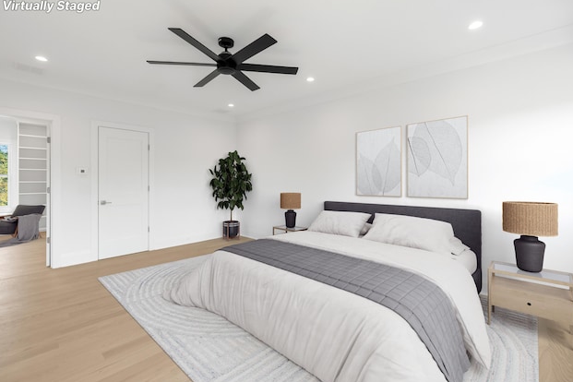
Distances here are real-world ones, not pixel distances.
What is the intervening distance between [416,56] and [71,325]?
14.3 feet

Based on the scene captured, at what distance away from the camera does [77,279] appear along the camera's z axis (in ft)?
11.3

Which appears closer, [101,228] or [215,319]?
[215,319]

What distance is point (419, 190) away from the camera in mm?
3352

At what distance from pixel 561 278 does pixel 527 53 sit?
84.8 inches

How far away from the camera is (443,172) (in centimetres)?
317

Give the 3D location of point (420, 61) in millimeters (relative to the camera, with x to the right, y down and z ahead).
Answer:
(1564, -1515, 3115)

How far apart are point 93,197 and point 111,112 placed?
1414mm

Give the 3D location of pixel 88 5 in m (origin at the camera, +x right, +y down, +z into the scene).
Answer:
(-1.62, -1.52, 2.19)

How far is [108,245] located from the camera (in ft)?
14.3

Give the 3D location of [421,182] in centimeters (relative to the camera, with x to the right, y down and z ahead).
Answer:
(169, -11, 334)

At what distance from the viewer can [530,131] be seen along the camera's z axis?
8.69 feet

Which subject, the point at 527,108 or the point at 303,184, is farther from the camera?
the point at 303,184

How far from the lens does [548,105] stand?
2.56 m

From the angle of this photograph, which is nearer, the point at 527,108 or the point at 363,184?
the point at 527,108

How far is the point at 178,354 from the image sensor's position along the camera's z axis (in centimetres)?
194

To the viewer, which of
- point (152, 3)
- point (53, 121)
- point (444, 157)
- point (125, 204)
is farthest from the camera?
point (125, 204)

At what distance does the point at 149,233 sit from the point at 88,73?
8.73ft

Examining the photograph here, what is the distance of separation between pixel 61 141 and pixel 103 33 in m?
2.15

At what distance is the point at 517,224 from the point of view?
2285 mm

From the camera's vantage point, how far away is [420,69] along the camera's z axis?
3280 millimetres

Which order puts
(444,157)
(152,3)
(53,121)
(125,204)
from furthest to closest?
(125,204) → (53,121) → (444,157) → (152,3)

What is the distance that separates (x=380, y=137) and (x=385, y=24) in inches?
61.0
